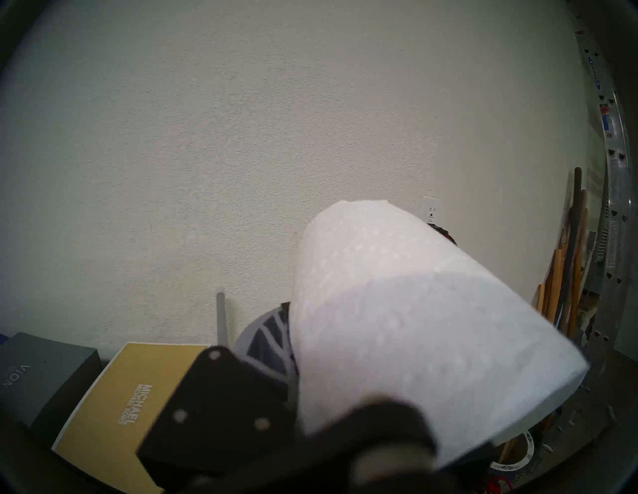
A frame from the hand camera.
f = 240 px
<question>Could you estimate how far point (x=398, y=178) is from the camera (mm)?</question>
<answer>522 mm.</answer>
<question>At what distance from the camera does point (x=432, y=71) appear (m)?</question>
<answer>0.488 m.</answer>
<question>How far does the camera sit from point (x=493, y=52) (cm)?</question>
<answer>53.7 cm.</answer>
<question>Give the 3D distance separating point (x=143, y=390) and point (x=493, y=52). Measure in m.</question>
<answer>1.044 m.</answer>
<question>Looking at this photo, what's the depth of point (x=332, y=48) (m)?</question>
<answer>0.408 m.</answer>
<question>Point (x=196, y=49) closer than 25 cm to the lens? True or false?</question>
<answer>False.</answer>
